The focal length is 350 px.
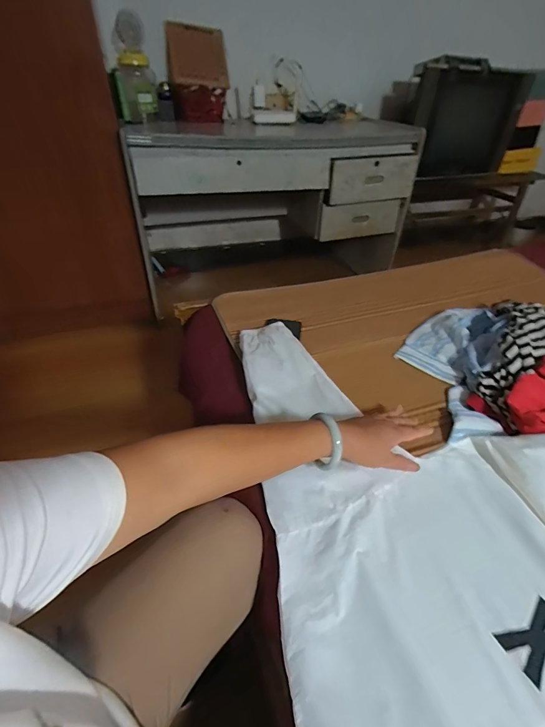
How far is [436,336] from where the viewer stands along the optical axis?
2.524 ft

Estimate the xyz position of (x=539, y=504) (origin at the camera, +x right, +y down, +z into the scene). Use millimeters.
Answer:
(350, 184, 460)

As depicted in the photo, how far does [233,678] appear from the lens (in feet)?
2.104

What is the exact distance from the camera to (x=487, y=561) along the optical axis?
1.396ft

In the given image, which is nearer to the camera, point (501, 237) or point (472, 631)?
point (472, 631)

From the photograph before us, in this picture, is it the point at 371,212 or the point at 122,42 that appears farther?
the point at 371,212

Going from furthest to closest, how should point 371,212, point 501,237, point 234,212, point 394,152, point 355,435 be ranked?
point 501,237 > point 234,212 > point 371,212 > point 394,152 > point 355,435

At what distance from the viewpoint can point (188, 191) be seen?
4.217 ft

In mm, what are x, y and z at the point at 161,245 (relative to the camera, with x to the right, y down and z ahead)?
(-603, -640, 1903)

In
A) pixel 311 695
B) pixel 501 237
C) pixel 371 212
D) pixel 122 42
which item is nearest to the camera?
pixel 311 695

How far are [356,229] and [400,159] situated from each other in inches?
12.14

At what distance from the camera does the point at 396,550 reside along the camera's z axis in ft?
1.394

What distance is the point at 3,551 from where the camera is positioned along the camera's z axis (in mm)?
201

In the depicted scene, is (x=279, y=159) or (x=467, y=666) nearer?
(x=467, y=666)

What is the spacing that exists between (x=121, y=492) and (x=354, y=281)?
0.851 meters

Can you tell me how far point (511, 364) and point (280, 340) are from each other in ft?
1.348

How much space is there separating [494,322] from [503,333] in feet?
0.180

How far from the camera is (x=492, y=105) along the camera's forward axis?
150.3 cm

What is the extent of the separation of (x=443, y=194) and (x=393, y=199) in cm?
70.0

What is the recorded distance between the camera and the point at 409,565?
414 mm

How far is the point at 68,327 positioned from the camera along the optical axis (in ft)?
4.860

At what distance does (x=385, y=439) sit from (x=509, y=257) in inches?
34.38

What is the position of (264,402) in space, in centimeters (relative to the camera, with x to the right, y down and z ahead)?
(-1.4, 6.6, 59.1)
